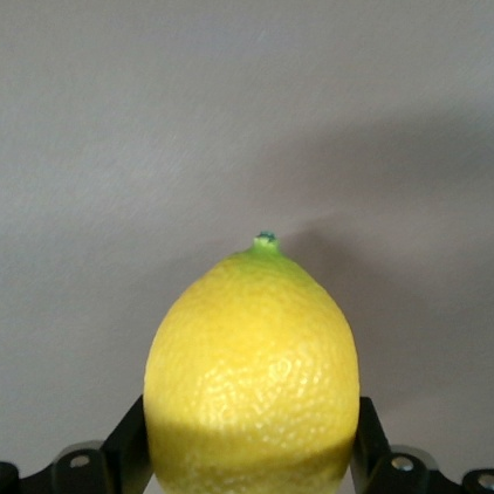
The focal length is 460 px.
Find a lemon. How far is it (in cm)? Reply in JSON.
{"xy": [252, 390], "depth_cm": 11.3}
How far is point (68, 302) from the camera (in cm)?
18.7
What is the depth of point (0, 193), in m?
0.18
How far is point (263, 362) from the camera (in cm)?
11.5
